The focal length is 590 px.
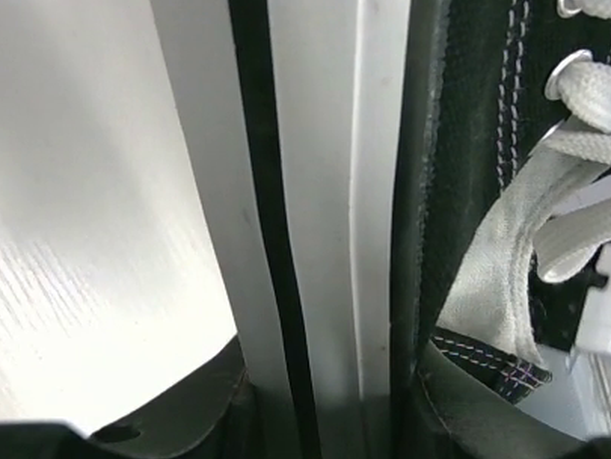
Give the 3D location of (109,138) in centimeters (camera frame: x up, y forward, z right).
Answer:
(4.6, 30.0, -9.8)

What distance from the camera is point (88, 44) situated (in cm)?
29.7

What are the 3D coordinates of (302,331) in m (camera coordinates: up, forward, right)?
(-0.015, 0.087, 0.000)

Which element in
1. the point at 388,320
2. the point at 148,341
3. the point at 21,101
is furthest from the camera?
the point at 148,341

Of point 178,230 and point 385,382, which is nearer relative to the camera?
point 385,382

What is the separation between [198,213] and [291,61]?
27.9cm

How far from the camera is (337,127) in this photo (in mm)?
68

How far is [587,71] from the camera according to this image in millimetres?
99

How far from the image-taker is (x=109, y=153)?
30.0 cm

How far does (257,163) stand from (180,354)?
0.27 metres

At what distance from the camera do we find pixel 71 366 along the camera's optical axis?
275 millimetres

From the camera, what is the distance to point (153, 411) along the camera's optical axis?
8.4cm

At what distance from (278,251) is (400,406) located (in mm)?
37

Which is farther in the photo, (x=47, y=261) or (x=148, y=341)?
(x=148, y=341)

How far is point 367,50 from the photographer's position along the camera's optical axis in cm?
6.3

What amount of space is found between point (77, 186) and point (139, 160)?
0.04 meters

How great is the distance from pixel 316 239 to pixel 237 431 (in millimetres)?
27

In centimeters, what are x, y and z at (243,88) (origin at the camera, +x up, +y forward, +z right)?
(1.6, 6.6, -0.7)

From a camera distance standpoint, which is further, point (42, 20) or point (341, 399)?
point (42, 20)

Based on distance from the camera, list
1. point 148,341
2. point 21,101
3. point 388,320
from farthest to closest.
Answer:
point 148,341 → point 21,101 → point 388,320

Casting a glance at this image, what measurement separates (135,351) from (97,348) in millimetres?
21

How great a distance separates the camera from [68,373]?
10.78 inches

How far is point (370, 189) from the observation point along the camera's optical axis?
0.07m
